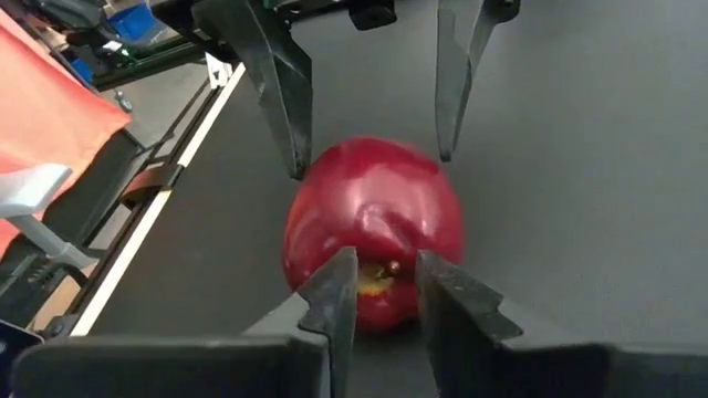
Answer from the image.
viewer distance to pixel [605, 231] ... 0.15 m
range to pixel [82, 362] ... 0.03 m
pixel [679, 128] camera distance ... 0.17 m
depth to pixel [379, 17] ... 0.18 m
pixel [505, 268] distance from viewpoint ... 0.16 m
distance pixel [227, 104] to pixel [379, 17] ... 0.24 m
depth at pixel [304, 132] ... 0.16 m
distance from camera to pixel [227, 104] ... 0.37 m
